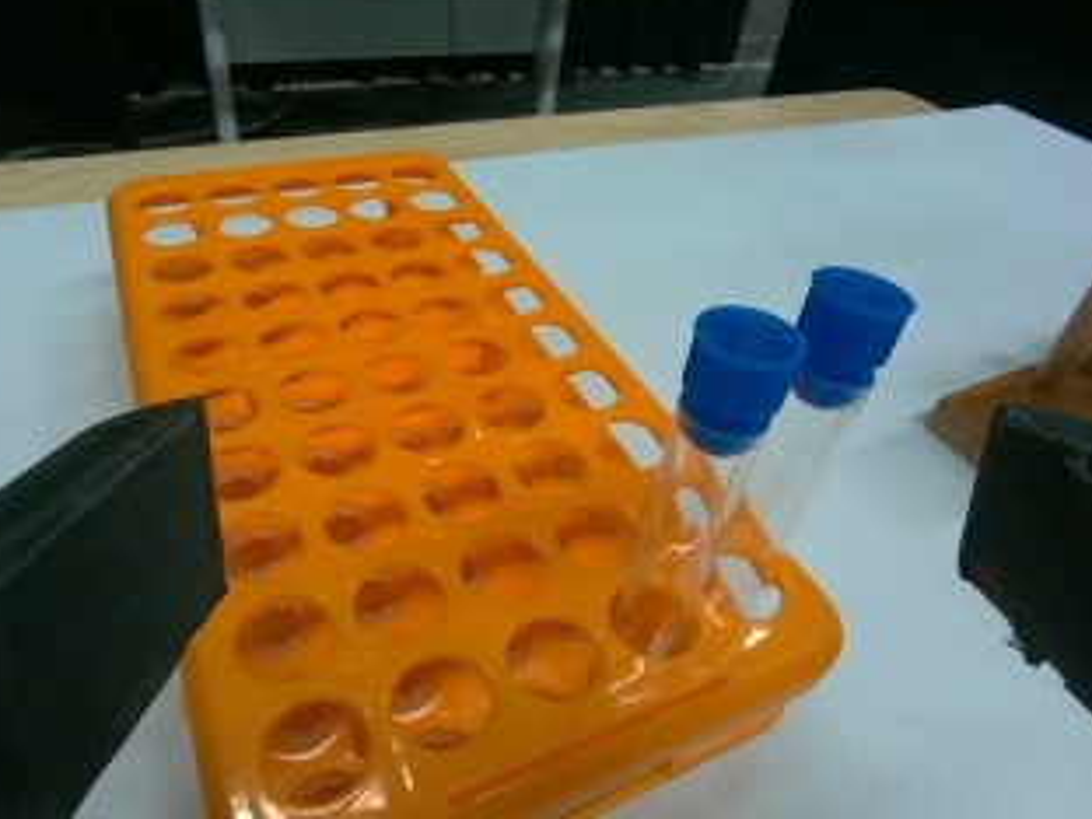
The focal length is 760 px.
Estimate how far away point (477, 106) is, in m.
2.14
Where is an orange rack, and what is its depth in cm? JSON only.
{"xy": [418, 684], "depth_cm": 14.2}
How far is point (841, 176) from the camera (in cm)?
45.9
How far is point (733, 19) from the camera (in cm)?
248.1
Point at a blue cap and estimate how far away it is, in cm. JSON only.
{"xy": [747, 351], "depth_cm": 11.4}
